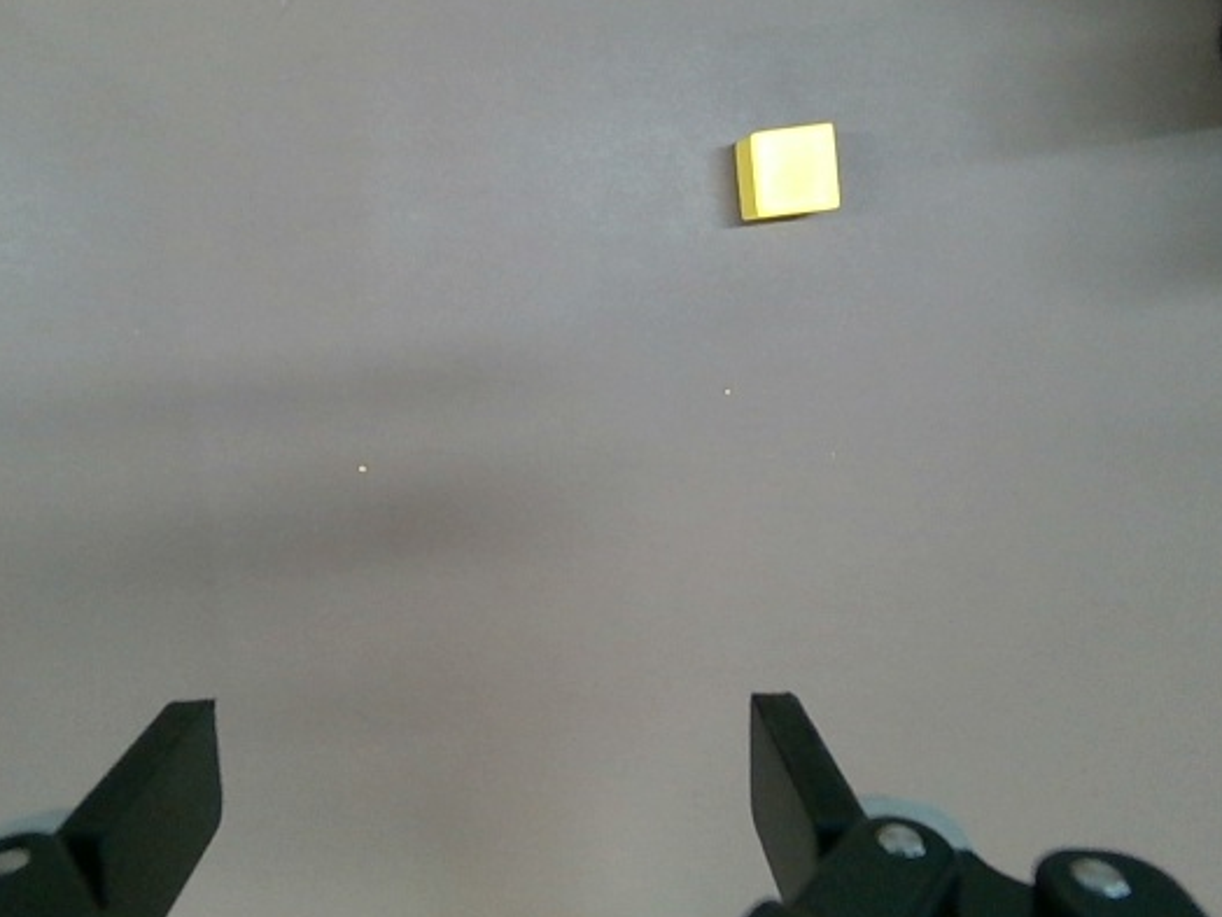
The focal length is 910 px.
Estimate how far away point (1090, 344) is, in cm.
58.6
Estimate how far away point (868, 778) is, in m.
0.632
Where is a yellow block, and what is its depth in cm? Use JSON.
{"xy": [784, 164], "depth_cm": 52.6}
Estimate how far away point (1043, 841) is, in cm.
63.9
